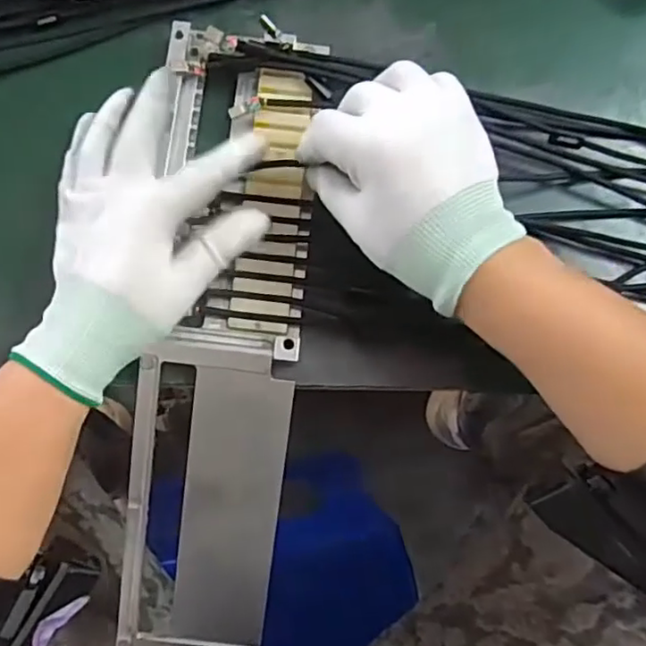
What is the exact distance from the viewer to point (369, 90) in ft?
1.058

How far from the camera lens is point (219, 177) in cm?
33.1

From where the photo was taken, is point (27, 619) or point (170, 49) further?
point (170, 49)

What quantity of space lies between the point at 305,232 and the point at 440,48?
16.6cm

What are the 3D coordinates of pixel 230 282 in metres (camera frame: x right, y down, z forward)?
(-0.056, -0.024, 0.357)

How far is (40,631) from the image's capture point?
318 mm

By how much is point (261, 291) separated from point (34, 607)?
20.7 cm

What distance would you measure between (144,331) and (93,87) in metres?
0.169

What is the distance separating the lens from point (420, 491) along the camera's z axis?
944 mm

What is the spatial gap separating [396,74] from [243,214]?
108 millimetres

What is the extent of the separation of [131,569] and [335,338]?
0.185 m

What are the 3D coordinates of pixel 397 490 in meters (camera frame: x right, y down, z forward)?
(0.104, 0.251, 0.959)

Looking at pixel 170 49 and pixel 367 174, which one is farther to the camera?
pixel 170 49

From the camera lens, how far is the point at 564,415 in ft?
1.046

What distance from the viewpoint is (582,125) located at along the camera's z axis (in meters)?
0.408

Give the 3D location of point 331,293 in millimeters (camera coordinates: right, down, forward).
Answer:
(2, -18, 364)

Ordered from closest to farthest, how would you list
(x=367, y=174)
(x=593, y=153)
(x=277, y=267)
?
1. (x=367, y=174)
2. (x=277, y=267)
3. (x=593, y=153)

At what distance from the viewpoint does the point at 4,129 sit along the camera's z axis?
0.354m

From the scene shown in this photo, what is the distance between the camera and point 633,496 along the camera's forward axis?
1.033 ft

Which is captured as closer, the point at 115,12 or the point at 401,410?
the point at 115,12

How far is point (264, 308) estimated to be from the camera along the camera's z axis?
1.163 feet

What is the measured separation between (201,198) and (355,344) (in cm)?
11.9

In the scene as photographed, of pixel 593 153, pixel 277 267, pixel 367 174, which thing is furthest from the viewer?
pixel 593 153
